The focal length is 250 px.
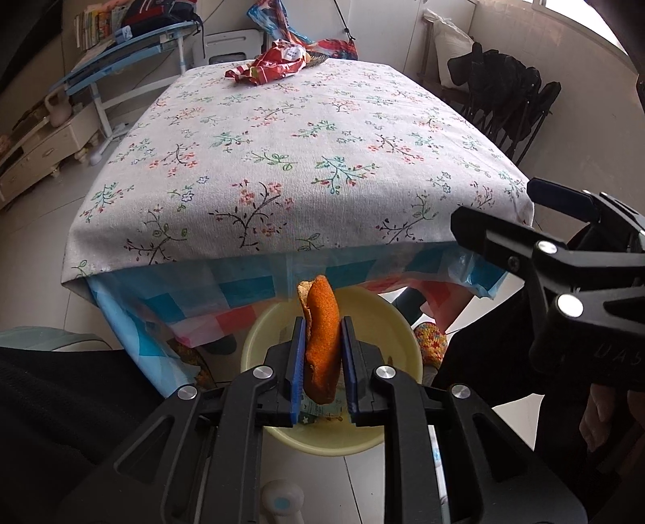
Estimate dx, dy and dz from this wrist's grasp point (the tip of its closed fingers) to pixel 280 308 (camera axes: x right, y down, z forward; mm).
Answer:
(-51, 25, 180)

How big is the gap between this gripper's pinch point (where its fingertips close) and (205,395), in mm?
75

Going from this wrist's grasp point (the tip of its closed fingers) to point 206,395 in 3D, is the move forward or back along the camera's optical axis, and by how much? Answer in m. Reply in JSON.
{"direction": "back", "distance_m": 0.063}

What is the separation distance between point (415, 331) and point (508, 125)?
37.46 inches

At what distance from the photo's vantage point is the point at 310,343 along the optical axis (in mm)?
108

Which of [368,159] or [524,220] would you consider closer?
[368,159]

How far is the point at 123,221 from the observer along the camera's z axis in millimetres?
139

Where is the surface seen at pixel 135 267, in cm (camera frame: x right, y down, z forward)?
(-15.5, 0.5, 16.6)

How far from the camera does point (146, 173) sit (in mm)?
164

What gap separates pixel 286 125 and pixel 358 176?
0.108m

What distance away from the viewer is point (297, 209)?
164 millimetres

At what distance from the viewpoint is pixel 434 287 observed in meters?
0.375

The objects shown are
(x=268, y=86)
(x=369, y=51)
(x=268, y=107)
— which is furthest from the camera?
(x=369, y=51)

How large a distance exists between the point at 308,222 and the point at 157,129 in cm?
22.5

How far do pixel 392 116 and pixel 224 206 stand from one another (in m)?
0.236

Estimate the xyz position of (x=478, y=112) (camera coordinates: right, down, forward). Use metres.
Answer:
(0.856, -0.814, 0.965)

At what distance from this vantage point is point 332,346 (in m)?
0.105

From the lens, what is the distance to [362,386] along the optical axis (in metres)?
0.073

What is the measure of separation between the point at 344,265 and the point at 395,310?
0.106m

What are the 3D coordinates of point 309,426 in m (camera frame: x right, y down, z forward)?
(-0.020, 0.282, 0.358)

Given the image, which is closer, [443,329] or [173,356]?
[173,356]

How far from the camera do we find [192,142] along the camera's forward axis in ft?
0.634

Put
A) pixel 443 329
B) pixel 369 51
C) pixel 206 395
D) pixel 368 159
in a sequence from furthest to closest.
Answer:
pixel 369 51, pixel 443 329, pixel 368 159, pixel 206 395

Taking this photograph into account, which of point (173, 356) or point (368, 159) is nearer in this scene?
point (368, 159)

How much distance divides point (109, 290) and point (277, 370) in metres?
0.200

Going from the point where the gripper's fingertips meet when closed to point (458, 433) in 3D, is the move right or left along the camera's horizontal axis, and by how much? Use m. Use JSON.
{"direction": "right", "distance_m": 0.038}

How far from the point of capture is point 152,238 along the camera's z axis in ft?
0.490
